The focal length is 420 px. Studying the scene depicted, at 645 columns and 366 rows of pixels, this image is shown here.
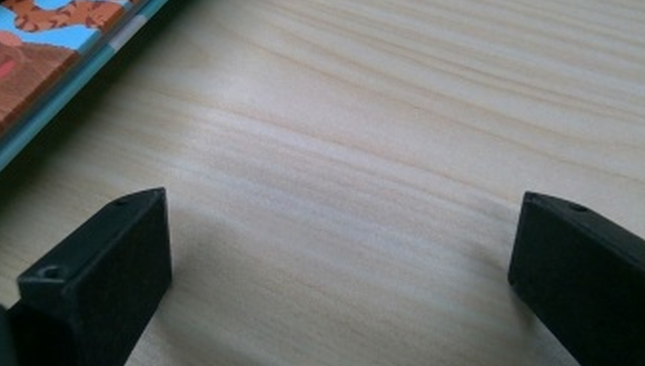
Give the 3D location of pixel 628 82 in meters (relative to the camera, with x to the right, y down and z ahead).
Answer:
(0.097, -0.032, 0.136)

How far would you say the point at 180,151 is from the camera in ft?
0.381

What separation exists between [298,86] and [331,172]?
1.27 inches

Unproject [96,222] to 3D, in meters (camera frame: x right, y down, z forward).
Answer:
(-0.039, 0.007, 0.069)

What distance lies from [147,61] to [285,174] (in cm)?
6.2

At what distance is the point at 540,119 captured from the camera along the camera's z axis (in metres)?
0.128

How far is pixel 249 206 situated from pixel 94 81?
0.223 ft

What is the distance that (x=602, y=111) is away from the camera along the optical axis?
0.130 meters

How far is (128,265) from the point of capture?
0.068 meters

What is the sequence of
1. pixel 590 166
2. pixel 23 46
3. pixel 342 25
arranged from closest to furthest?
pixel 23 46, pixel 590 166, pixel 342 25

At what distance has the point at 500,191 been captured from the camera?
4.53 inches

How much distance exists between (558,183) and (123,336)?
11.3 centimetres

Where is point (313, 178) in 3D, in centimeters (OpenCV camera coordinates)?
(-0.3, -0.1, 11.4)

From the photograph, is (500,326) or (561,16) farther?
(561,16)

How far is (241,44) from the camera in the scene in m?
0.137

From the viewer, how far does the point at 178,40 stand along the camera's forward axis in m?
0.137

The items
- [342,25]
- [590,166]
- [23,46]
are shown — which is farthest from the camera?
[342,25]

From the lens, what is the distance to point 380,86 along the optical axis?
5.15 inches

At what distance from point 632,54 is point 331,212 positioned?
0.385 feet

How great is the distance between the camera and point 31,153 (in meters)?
0.113

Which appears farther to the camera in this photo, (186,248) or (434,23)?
(434,23)

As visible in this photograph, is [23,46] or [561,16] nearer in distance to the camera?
[23,46]

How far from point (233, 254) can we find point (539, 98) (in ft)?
0.340
